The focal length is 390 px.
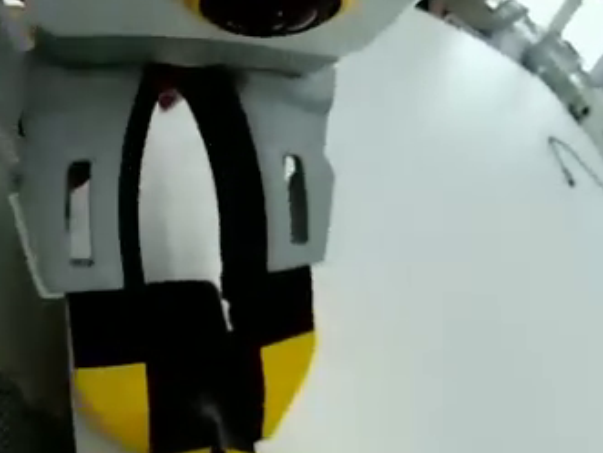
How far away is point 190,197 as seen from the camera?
193 mm

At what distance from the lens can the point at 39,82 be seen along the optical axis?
0.07 m

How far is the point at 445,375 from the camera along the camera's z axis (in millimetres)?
193

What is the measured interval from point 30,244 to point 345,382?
0.467 feet

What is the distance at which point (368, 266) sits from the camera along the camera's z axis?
8.41 inches

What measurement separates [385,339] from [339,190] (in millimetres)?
96

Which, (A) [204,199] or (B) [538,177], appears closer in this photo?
(A) [204,199]

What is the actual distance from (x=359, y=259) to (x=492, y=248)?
13.9 cm

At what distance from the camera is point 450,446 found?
169 mm

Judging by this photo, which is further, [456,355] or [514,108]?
[514,108]

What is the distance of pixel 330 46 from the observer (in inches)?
3.22

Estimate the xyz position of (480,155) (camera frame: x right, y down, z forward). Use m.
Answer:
(0.189, -0.076, 0.369)

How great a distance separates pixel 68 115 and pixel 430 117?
35.7 cm

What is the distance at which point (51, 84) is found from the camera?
0.241 ft

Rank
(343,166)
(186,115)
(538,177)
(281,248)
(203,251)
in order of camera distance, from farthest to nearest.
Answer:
(538,177) > (343,166) > (186,115) > (203,251) > (281,248)

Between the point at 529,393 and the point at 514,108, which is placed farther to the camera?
the point at 514,108

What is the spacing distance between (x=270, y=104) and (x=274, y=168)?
0.02 m

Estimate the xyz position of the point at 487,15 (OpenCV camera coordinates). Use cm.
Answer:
(111.4, -118.5, 176.6)

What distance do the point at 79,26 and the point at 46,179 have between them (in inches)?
1.55

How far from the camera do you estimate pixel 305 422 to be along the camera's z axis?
5.84 inches

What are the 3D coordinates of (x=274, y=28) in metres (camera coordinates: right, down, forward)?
(-0.003, -0.034, 0.060)

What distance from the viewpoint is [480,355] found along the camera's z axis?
0.695 ft

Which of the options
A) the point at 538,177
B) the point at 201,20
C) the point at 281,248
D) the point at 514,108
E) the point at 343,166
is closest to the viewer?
the point at 201,20
